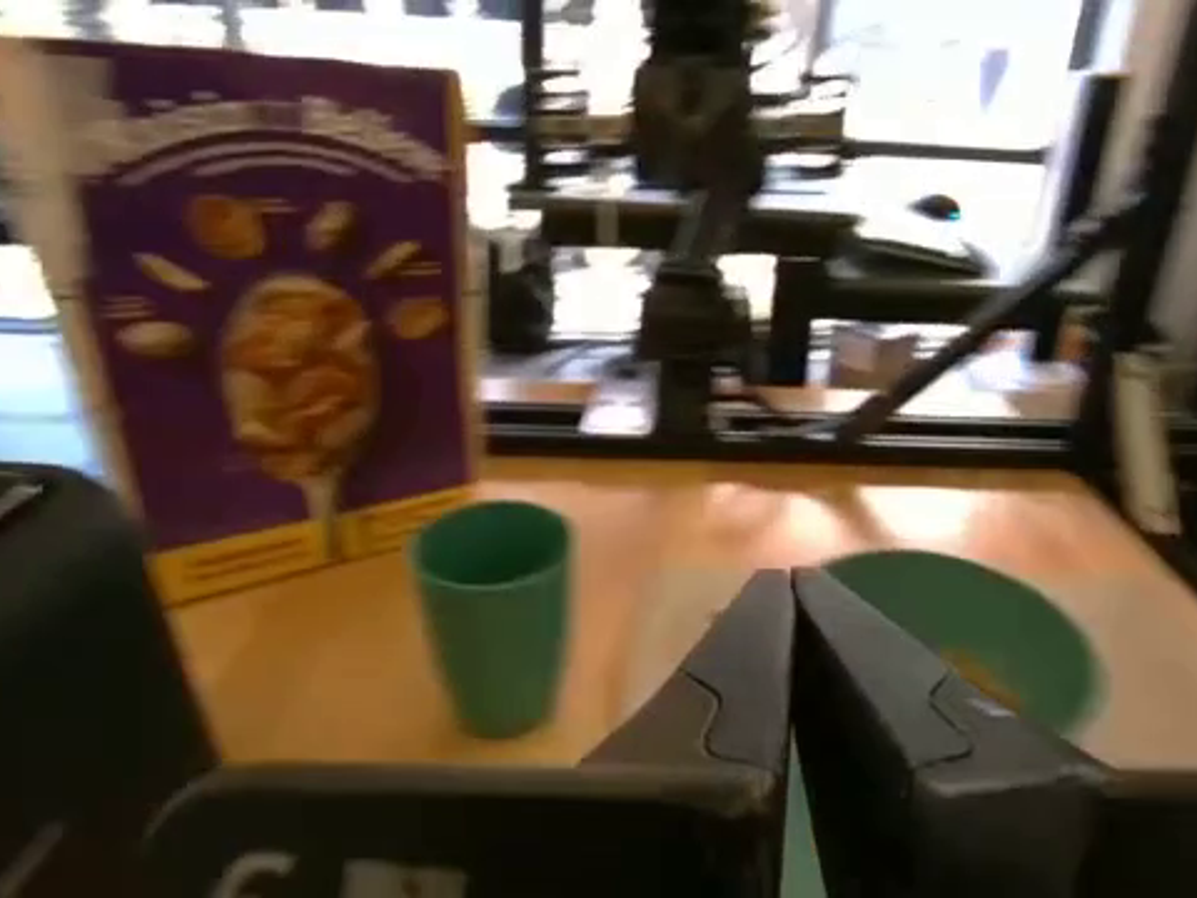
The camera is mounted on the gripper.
Is the cup at (492, 622)'s width under 4.2cm? (yes/no)
no
How much does the cup at (492, 622) measure along its longest side? Tell me briefly.
Best guess, 11.7cm.
From where this photo was taken, how far away is the cup at (492, 622)? Tell me briefly.
36.2cm, roughly.
